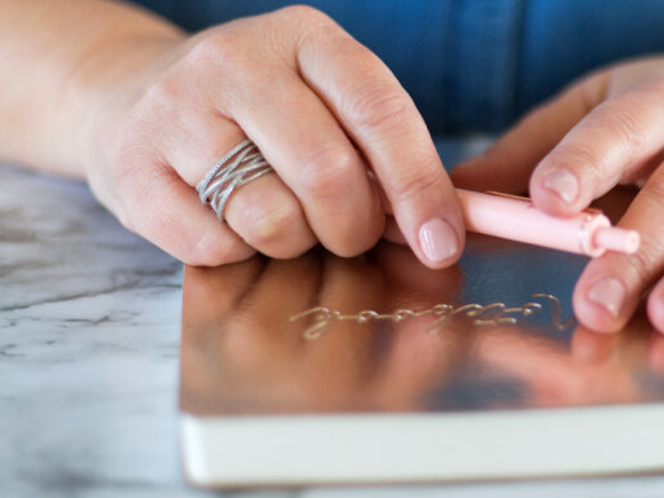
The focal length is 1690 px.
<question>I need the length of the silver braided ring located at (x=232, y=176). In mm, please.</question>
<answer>20 millimetres</answer>
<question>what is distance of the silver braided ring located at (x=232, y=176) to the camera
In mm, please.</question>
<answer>443 millimetres</answer>
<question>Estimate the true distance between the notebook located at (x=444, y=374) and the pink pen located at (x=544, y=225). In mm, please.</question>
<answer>62 millimetres</answer>
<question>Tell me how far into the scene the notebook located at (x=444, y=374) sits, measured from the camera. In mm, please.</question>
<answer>384 millimetres</answer>
